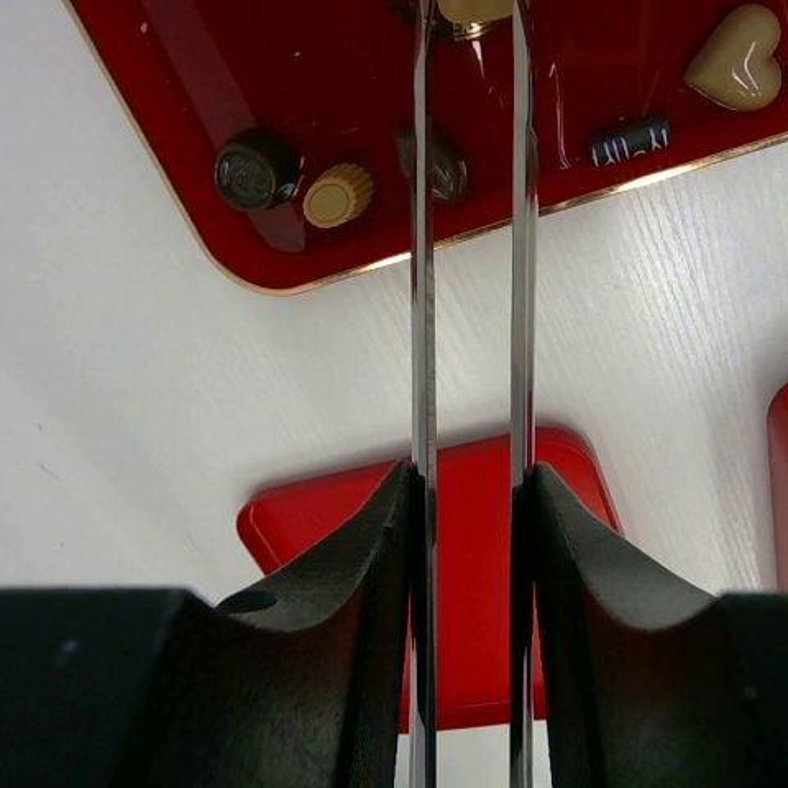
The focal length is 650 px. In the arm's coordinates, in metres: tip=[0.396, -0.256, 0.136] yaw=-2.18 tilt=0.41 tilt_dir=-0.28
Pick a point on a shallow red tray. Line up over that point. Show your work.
Shallow red tray: pixel (202, 69)
Going straight down, the gripper lands at: (518, 304)
Offset right in the picture: about -0.113 m
Offset up in the picture: about 0.081 m
Picture right, in the arm's axes = (cos(yaw), sin(yaw)) = (cos(-2.18), sin(-2.18)) = (-0.572, -0.820)
Picture up, in the arm's axes = (-sin(yaw), cos(yaw)) = (0.820, -0.572)
Move = offset right * picture right + offset up * picture up = -0.113 * (-0.572, -0.820) + 0.081 * (0.820, -0.572) = (0.131, 0.046) m
Target = tip + move = (0.396, -0.256) + (0.131, 0.046) = (0.527, -0.210) m
Distance to move = sqrt(0.131^2 + 0.046^2) = 0.139 m
Already lined up (within 0.02 m)? 0.139 >= 0.02, so no
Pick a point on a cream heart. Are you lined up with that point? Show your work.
Cream heart: pixel (736, 73)
Going straight down, the gripper lands at: (518, 304)
Offset right in the picture: about 0.065 m
Offset up in the picture: about 0.082 m
Picture right, in the arm's axes = (cos(yaw), sin(yaw)) = (cos(-2.18), sin(-2.18)) = (-0.572, -0.820)
Picture up, in the arm's axes = (-sin(yaw), cos(yaw)) = (0.820, -0.572)
Move = offset right * picture right + offset up * picture up = 0.065 * (-0.572, -0.820) + 0.082 * (0.820, -0.572) = (0.030, -0.100) m
Target = tip + move = (0.396, -0.256) + (0.030, -0.100) = (0.426, -0.356) m
Distance to move = sqrt(0.030^2 + (-0.100)^2) = 0.104 m
Lined up (within 0.02 m)? 0.104 >= 0.02, so no
